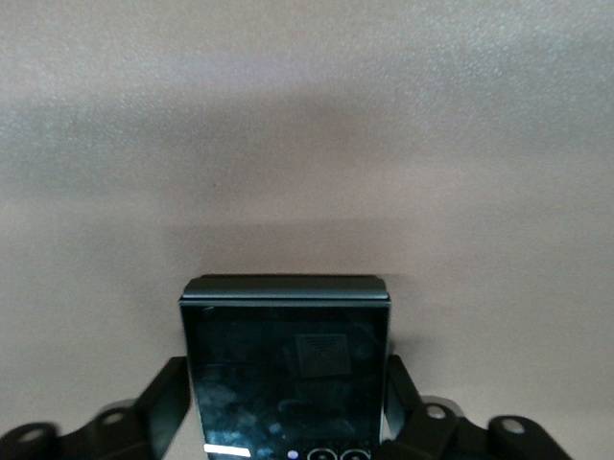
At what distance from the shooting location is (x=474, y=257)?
0.131m

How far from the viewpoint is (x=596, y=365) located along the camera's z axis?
0.144 m

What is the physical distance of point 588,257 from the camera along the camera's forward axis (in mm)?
129

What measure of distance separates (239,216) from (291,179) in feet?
0.074

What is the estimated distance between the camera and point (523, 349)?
143 mm

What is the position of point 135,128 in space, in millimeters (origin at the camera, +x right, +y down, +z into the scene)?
(-57, -34, 121)

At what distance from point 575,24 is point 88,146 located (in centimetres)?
15.5

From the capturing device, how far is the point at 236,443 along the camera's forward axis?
5.60 inches

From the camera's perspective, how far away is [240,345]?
128mm

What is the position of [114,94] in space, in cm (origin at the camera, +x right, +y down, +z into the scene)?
(-6.2, -4.4, 11.8)

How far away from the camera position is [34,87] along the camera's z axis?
0.118 meters

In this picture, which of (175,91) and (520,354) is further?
(520,354)

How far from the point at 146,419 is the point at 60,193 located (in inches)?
3.25

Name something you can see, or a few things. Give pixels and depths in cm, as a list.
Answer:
- black phone [288, 375]: 13.1 cm

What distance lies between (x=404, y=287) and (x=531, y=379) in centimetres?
6.8

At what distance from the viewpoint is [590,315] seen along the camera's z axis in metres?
0.137

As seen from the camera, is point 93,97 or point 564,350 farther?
point 564,350
